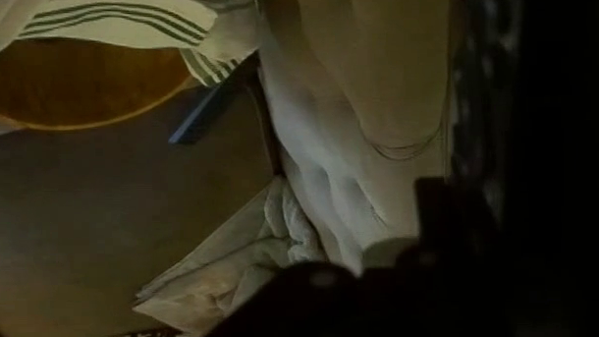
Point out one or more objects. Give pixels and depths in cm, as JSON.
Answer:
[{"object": "black remote control", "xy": [549, 7], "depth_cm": 9.1}]

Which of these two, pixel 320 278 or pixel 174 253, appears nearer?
pixel 320 278

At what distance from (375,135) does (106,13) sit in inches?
11.72

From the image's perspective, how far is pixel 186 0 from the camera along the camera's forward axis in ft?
2.402

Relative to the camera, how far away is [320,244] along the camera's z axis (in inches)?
48.86

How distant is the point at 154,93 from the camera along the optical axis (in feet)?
2.870

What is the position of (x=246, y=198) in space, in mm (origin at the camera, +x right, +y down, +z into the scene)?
(-86, 51, 1236)

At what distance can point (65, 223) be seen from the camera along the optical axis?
3.895ft

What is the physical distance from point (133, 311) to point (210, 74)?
0.687m

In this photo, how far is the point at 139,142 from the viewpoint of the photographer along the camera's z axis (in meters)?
1.094

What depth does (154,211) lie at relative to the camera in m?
1.197

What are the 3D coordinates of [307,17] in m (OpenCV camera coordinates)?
(0.010, -0.166, 0.788)

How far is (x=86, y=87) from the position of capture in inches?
33.68

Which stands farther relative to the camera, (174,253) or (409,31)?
(174,253)

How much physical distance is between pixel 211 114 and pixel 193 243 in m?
0.292

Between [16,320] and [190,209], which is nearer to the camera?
[190,209]

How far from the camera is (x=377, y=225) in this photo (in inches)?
36.45

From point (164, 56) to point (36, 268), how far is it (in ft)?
1.868
